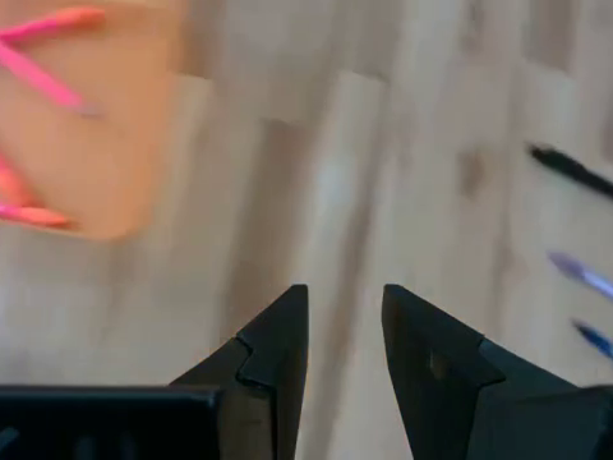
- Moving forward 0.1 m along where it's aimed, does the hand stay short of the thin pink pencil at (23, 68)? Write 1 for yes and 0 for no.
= 1
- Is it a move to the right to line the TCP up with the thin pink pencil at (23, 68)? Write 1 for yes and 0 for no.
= 0
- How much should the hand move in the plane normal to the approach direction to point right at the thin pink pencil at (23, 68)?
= left 0.208 m, then up 0.066 m
